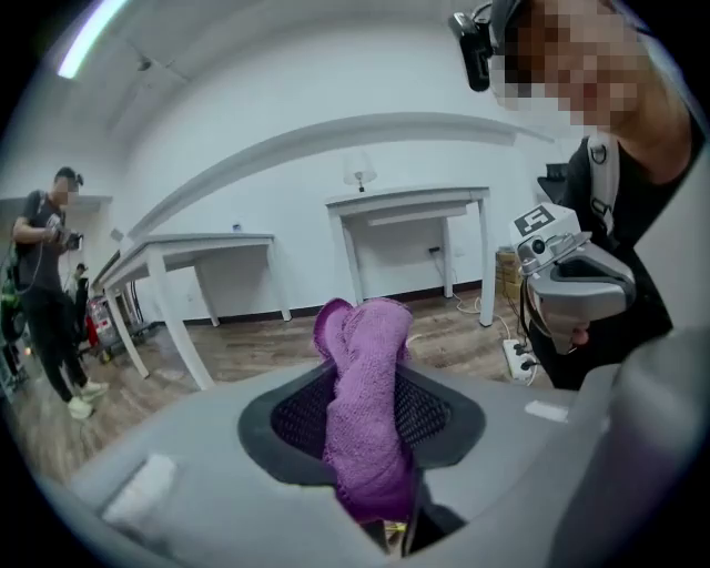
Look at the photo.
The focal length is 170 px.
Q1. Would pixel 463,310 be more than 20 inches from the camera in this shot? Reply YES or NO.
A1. YES

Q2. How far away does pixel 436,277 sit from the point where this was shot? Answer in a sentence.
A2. In camera coordinates, pixel 436,277 has a depth of 51.3 inches.

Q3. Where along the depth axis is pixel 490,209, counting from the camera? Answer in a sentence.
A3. The distance between the camera and pixel 490,209 comes out to 26.3 inches.

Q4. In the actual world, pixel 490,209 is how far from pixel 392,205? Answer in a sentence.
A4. In the real scene, pixel 490,209 and pixel 392,205 are separated by 20.2 inches, point to point.

